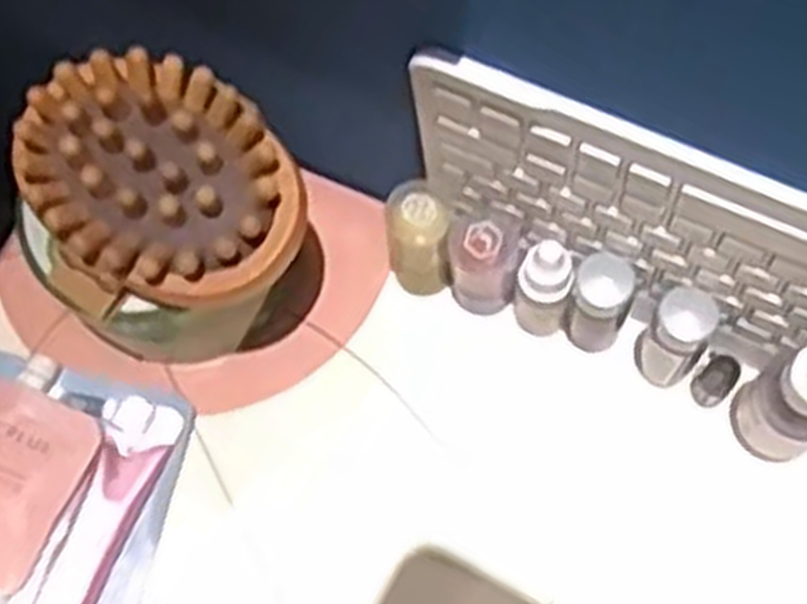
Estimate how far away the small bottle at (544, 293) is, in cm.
45.6
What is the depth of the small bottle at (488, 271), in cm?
45.9
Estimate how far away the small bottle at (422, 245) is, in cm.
46.8
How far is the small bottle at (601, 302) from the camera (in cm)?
45.3
